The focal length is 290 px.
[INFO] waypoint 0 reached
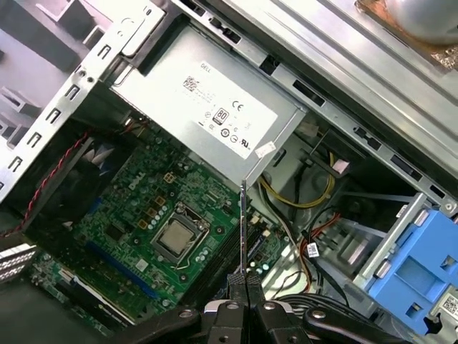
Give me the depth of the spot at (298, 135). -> About 367 millimetres
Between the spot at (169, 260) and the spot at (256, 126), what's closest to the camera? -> The spot at (256, 126)
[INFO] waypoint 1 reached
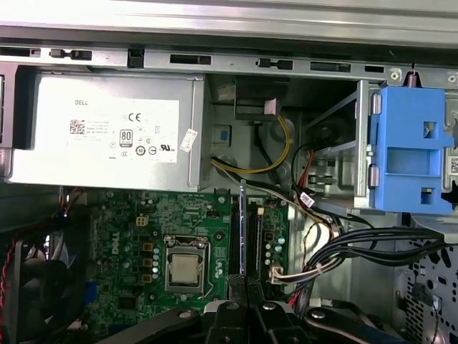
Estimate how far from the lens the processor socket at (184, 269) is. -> About 327 millimetres
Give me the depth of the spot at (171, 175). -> About 193 millimetres
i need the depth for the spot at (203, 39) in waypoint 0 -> About 221 millimetres
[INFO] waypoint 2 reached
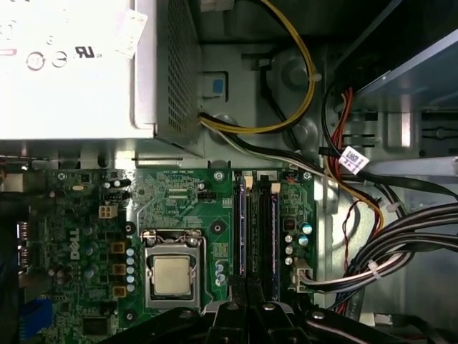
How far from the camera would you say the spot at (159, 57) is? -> About 98 millimetres
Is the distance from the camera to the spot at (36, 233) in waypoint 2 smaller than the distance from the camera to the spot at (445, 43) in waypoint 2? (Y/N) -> N
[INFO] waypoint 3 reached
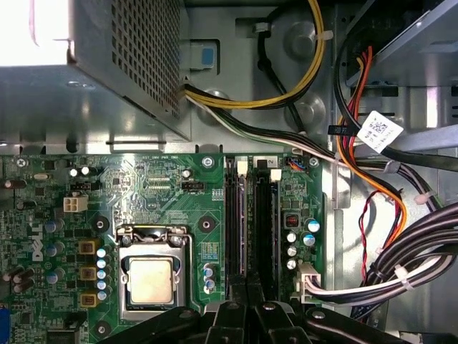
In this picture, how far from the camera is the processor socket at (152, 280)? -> About 192 millimetres
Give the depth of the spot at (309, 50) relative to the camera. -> About 204 millimetres
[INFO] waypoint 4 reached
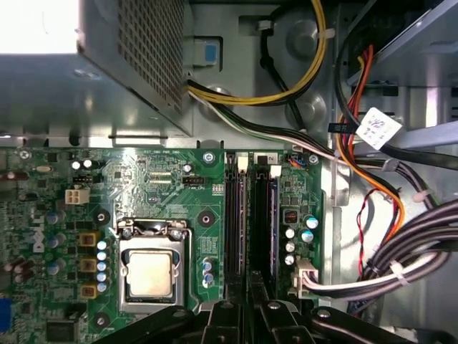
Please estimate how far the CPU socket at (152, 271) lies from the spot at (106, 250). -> About 35 millimetres
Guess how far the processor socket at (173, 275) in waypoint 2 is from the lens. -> About 231 millimetres
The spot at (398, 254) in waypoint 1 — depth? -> About 230 millimetres
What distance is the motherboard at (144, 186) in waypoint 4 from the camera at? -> About 201 millimetres
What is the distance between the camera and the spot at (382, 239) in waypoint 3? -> About 206 millimetres
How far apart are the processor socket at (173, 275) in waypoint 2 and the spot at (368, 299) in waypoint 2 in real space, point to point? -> About 173 millimetres
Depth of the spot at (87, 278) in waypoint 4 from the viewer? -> About 201 millimetres
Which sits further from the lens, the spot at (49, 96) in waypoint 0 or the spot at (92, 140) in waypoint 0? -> The spot at (49, 96) in waypoint 0
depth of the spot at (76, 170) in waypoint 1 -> About 194 millimetres
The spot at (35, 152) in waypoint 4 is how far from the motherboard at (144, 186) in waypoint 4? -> About 83 millimetres
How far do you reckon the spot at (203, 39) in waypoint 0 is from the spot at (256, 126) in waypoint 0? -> About 80 millimetres
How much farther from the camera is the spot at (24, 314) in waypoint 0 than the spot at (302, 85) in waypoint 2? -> 70 millimetres
